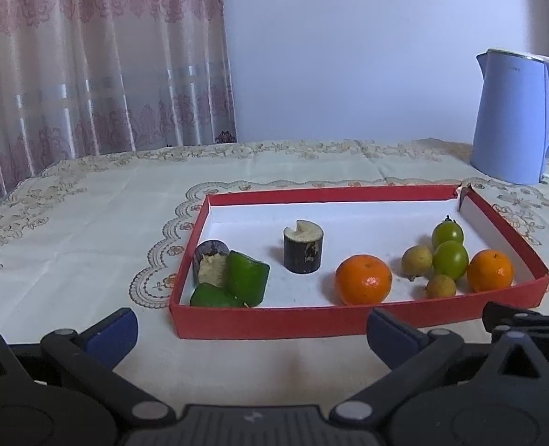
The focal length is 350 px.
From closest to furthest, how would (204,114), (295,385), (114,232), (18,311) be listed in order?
1. (295,385)
2. (18,311)
3. (114,232)
4. (204,114)

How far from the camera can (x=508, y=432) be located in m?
0.045

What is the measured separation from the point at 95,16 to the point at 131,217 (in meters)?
0.766

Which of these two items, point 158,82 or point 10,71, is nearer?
point 10,71

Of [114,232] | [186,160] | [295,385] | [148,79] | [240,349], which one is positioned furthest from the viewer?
[148,79]

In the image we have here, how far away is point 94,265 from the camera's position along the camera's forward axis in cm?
32.2

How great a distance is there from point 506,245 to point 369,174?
264 mm

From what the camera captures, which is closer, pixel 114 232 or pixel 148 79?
pixel 114 232

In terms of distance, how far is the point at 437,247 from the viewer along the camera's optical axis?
0.937 ft

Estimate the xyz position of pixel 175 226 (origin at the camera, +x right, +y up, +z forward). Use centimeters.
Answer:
(-11.5, -0.4, 39.5)

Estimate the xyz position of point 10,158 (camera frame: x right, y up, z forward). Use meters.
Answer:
(-0.643, 0.162, 0.660)

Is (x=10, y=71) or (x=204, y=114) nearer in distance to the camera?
(x=10, y=71)

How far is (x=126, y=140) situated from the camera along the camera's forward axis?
0.961 m

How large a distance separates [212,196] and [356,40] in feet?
3.190

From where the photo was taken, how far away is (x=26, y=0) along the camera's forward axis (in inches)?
22.72

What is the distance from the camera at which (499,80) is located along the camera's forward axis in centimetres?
46.3

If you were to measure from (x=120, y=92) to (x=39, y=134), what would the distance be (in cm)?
27.0

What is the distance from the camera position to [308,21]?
1.088 metres

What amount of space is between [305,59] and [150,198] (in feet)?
3.069

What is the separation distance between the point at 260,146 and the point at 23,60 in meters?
0.666

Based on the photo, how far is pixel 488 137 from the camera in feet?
1.688

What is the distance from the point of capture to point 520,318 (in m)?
0.132

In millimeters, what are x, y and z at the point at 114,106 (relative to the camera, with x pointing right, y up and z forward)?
(-468, 350, 912)
